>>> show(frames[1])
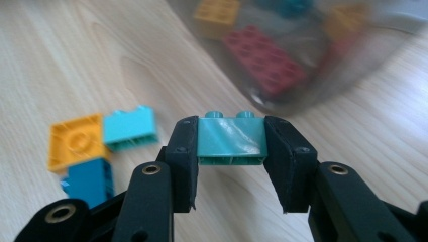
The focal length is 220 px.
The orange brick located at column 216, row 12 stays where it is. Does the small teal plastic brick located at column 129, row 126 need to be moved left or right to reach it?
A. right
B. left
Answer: A. right
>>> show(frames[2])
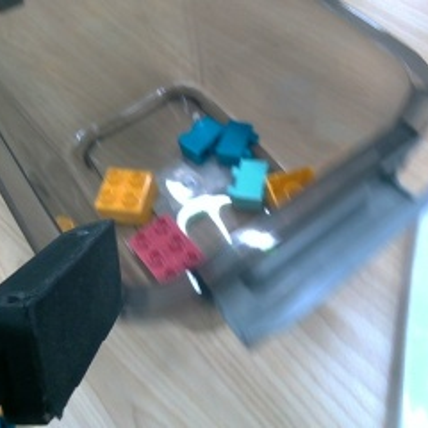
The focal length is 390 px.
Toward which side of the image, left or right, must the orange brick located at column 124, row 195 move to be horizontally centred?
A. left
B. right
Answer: B. right
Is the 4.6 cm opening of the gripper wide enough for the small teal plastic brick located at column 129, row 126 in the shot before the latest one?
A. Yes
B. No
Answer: A. Yes
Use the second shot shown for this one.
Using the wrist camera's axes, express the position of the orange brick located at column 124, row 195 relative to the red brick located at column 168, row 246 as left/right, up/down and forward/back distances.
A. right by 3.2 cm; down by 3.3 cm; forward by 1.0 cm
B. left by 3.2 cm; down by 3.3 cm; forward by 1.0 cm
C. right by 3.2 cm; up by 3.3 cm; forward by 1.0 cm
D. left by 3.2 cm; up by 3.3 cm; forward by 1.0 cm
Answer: D. left by 3.2 cm; up by 3.3 cm; forward by 1.0 cm
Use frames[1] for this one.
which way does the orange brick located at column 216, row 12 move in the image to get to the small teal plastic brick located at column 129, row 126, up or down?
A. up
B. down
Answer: B. down
